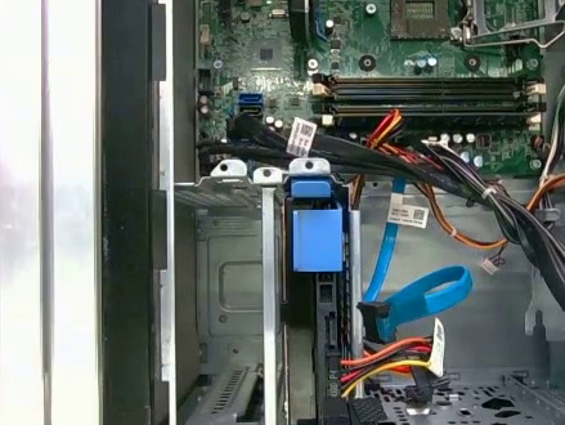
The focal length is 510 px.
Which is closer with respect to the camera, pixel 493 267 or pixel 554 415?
pixel 554 415

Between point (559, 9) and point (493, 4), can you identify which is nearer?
point (559, 9)

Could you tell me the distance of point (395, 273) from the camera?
36.8 cm

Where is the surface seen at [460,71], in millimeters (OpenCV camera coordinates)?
(127, -100, 358)

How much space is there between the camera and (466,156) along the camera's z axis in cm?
34.7

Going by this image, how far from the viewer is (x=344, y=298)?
0.730 feet

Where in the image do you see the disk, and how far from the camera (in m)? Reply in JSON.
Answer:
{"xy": [322, 336], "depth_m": 0.219}

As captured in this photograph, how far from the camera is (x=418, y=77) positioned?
1.157 feet

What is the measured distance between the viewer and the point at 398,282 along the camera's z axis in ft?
1.206

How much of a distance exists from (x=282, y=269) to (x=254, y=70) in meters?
0.189

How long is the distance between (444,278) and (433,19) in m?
0.208

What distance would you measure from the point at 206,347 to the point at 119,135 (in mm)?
207

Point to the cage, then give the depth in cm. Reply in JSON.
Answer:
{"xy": [229, 299], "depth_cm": 37.0}

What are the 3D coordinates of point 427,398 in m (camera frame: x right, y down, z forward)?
(0.095, 0.121, 0.322)

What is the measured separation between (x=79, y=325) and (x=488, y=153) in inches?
12.61

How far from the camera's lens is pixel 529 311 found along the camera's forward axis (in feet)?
1.002

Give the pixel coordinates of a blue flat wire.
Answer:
(422,299)

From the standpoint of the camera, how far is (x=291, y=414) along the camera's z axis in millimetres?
217

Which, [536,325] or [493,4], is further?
[493,4]

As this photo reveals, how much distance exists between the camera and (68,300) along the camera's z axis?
382mm
